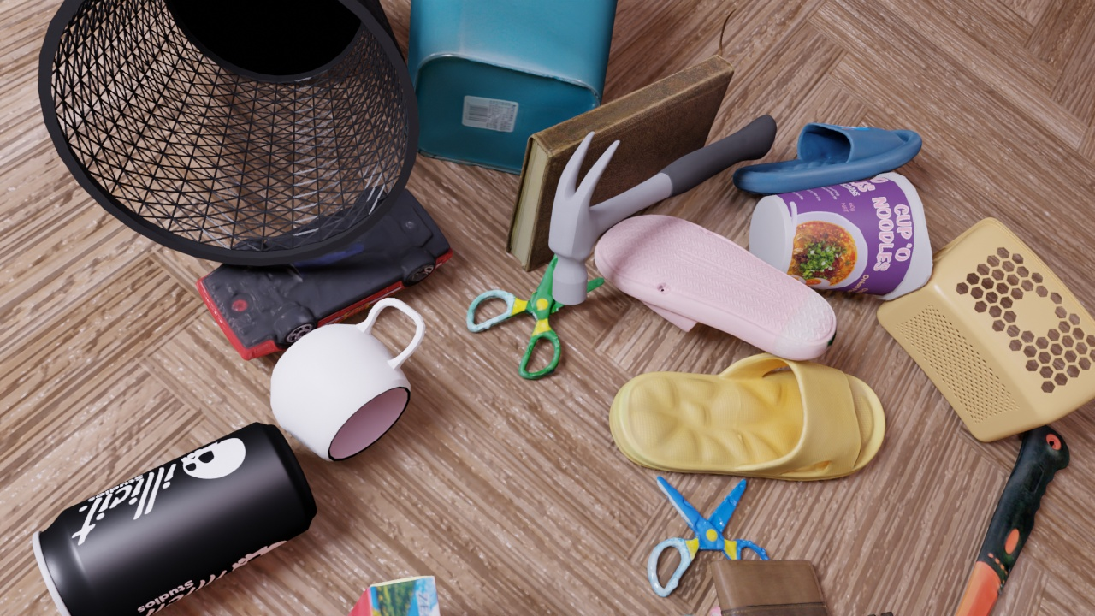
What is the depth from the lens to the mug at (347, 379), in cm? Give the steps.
Edges: (291, 435), (416, 310)
Actual span parallel to the image plane ≈ 12.4 cm
Span in pixels = √((416 - 291)² + (435 - 310)²) = 177 px
Focal length ≈ 780 px
Distance = focal length × actual span / span in pixels = 780 × 12.4 / 177 = 54.6 cm
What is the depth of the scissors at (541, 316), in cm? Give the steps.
Edges: (593, 278), (537, 379)
Actual span parallel to the image plane ≈ 9.7 cm
Span in pixels = √((593 - 537)² + (379 - 278)²) = 115 px
Distance = focal length × actual span / span in pixels = 780 × 9.7 / 115 = 65.8 cm
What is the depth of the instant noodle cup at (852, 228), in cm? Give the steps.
Edges: (749, 237), (929, 238)
Actual span parallel to the image plane ≈ 16.9 cm
Span in pixels = √((929 - 749)² + (238 - 237)²) = 180 px
Distance = focal length × actual span / span in pixels = 780 × 16.9 / 180 = 73.2 cm
